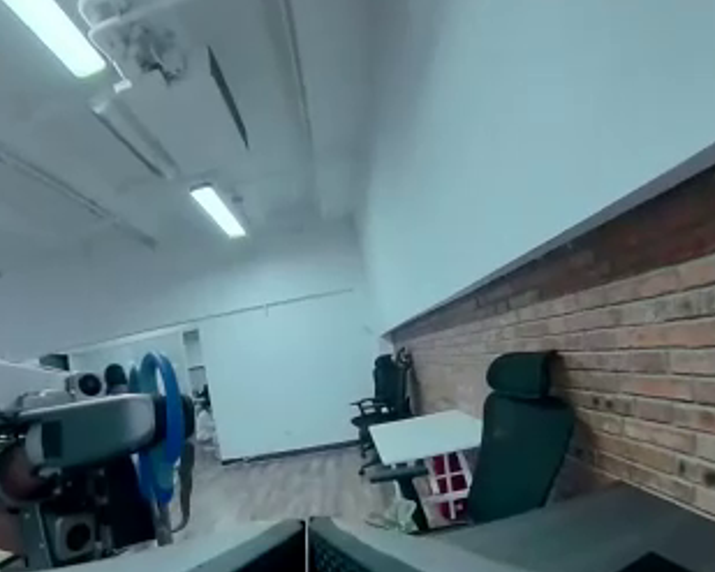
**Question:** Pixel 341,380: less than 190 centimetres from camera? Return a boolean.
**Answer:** false

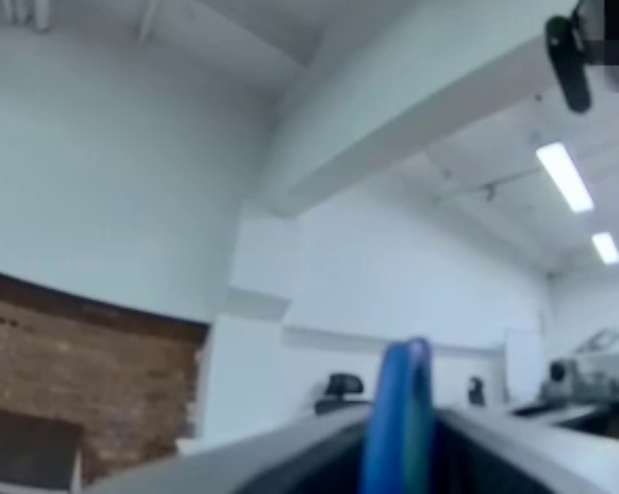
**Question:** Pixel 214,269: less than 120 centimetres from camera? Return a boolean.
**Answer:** false

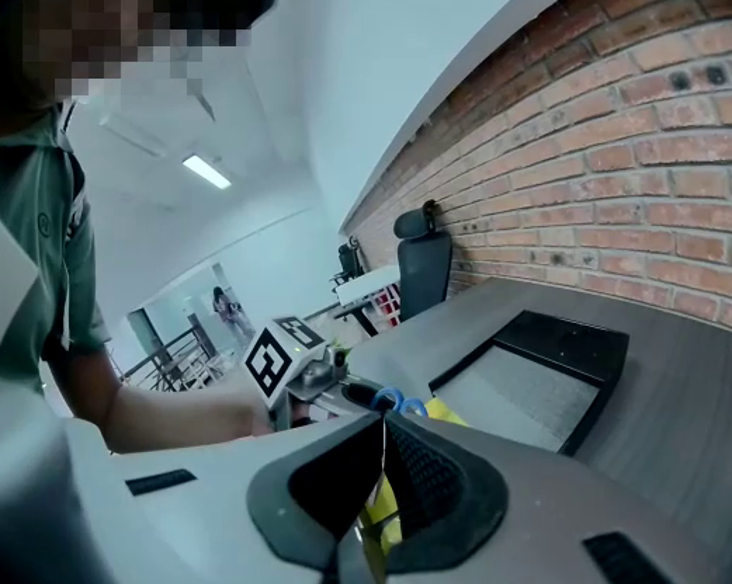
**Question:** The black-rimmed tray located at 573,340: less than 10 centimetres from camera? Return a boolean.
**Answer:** false

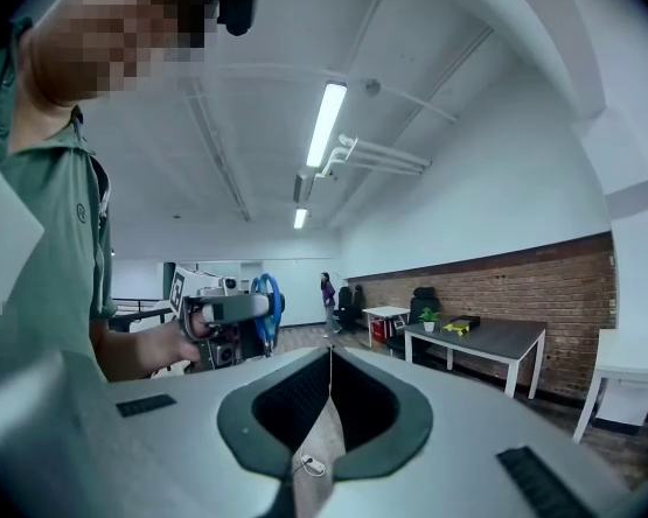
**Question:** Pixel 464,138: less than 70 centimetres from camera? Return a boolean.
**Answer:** false

